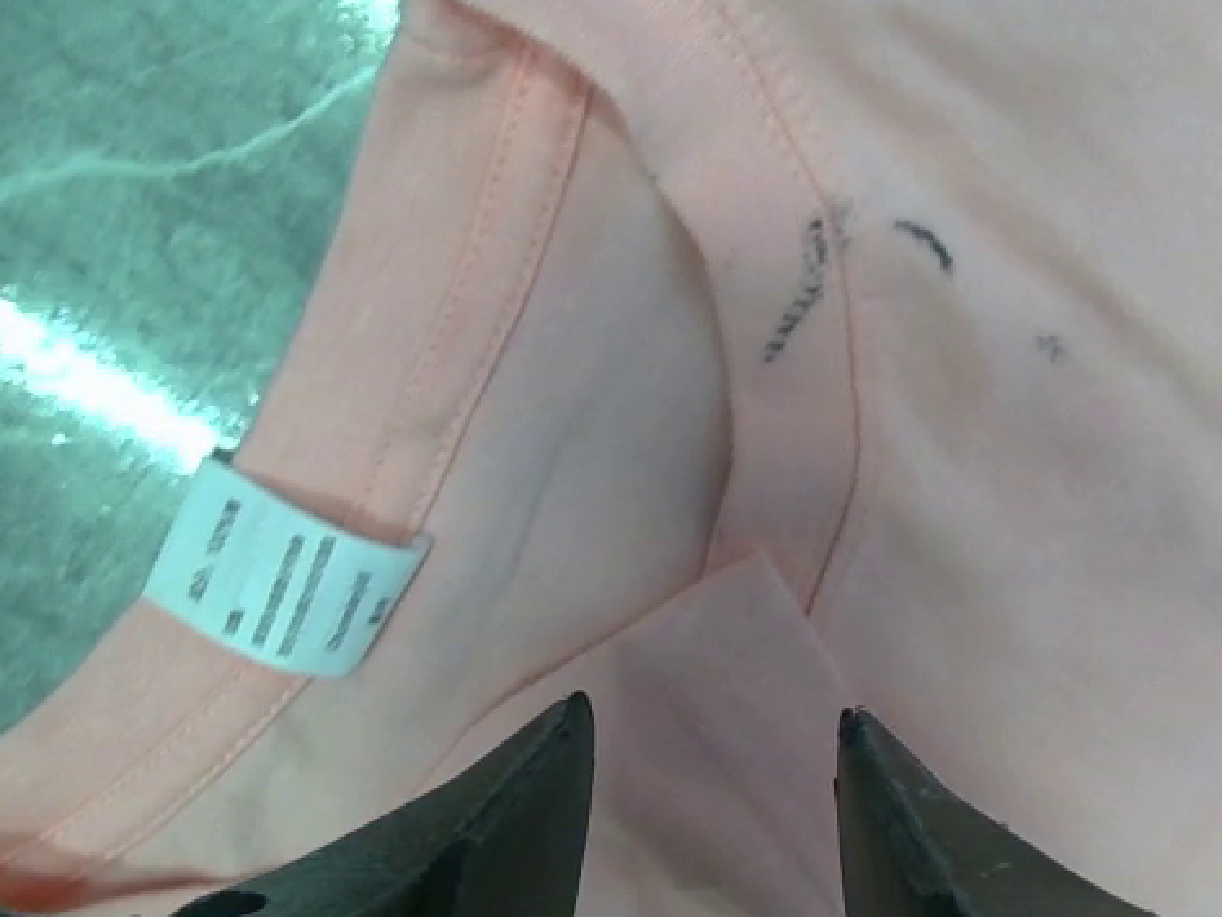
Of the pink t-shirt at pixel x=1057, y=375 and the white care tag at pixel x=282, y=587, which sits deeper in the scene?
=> pink t-shirt
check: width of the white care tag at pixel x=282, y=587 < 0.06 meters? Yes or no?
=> Yes
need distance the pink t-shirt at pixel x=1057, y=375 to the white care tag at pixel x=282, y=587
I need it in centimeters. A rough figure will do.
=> 13
